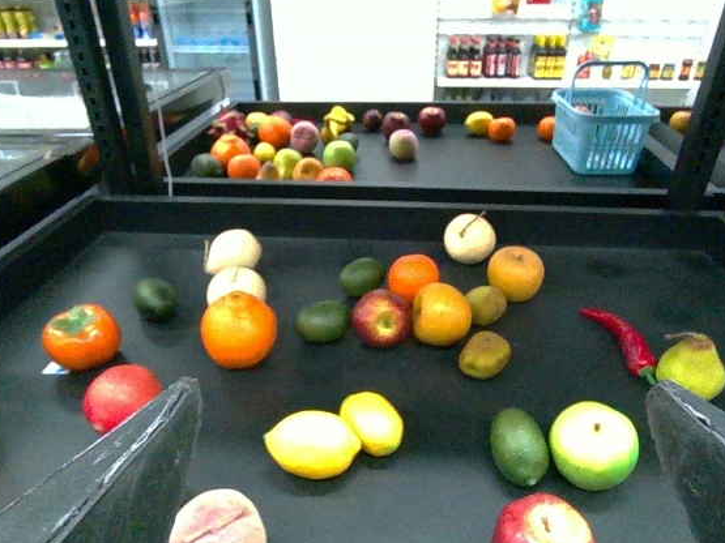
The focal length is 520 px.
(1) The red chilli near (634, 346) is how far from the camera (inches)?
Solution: Close to 27 in.
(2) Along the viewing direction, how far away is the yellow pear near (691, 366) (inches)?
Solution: Depth: 24 in.
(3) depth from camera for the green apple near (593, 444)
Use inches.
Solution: The green apple near (593, 444) sits about 19 in away.
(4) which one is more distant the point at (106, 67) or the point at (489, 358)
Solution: I'd go with the point at (106, 67).
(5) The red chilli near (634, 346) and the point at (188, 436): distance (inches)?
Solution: Around 28 in.
